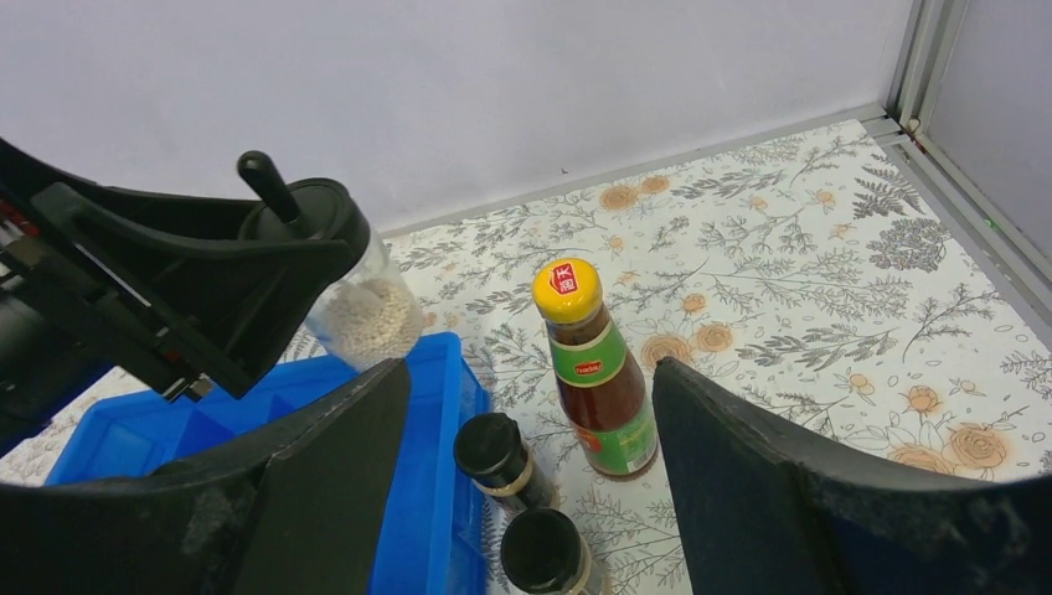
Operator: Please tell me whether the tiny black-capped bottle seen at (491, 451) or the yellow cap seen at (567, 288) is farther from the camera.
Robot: tiny black-capped bottle
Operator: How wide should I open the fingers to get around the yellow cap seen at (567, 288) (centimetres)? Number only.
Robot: 3.2
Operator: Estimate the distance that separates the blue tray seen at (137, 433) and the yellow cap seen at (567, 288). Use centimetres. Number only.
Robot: 45.9
